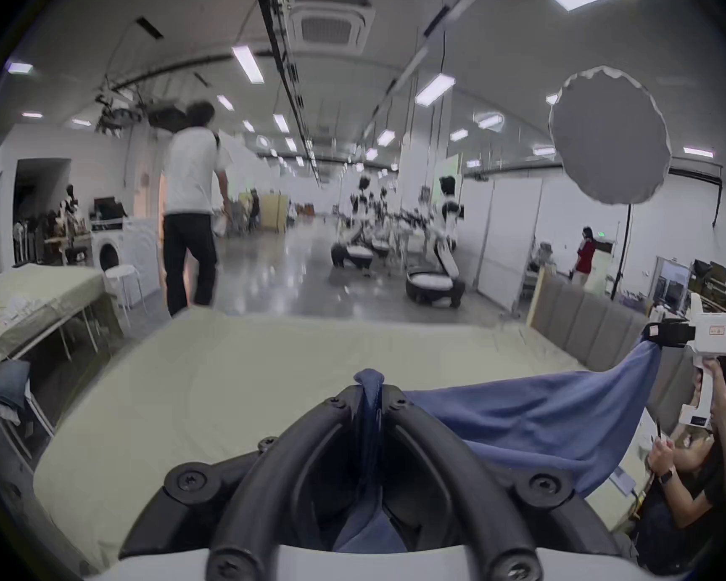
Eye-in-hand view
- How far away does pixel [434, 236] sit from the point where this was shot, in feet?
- 8.7 ft
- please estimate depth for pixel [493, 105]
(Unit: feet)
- 17.3 ft
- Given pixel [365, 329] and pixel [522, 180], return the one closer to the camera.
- pixel [365, 329]
